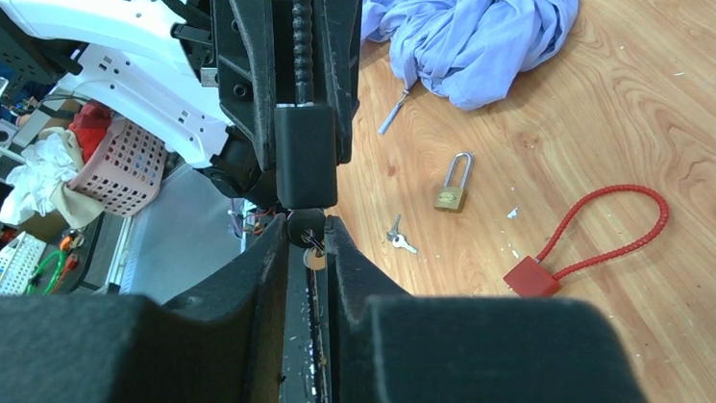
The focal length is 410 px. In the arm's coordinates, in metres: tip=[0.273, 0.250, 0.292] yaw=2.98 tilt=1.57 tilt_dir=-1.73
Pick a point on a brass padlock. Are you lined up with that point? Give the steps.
Brass padlock: pixel (451, 195)
Spot straight below the gripper: (534, 382)
Gap right in the picture ≈ -0.028 m
Gap up in the picture ≈ 0.189 m
Picture right, in the arm's axes = (cos(yaw), sin(yaw)) = (cos(2.98), sin(2.98)) = (-0.987, 0.161)
Picture up, in the arm's axes = (-sin(yaw), cos(yaw)) = (-0.161, -0.987)
Move = gap right · picture right + gap up · picture up = -0.028 · (-0.987, 0.161) + 0.189 · (-0.161, -0.987) = (-0.003, -0.191) m
Target = tip + move = (0.273, 0.250) + (-0.003, -0.191) = (0.270, 0.059) m
Distance to move = √((-0.003)² + (-0.191)²) = 0.191 m
Lined up (within 0.02 m)? 0.191 ≥ 0.02, so no
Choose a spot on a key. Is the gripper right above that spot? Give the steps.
Key: pixel (400, 241)
Spot straight below the gripper: (534, 382)
Gap right in the picture ≈ -0.101 m
Gap up in the picture ≈ 0.163 m
Picture right, in the arm's axes = (cos(yaw), sin(yaw)) = (cos(2.98), sin(2.98)) = (-0.987, 0.161)
Picture up, in the arm's axes = (-sin(yaw), cos(yaw)) = (-0.161, -0.987)
Move = gap right · picture right + gap up · picture up = -0.101 · (-0.987, 0.161) + 0.163 · (-0.161, -0.987) = (0.073, -0.177) m
Target = tip + move = (0.273, 0.250) + (0.073, -0.177) = (0.346, 0.073) m
Distance to move = √(0.073² + (-0.177)²) = 0.191 m
Lined up (within 0.02 m)? 0.191 ≥ 0.02, so no
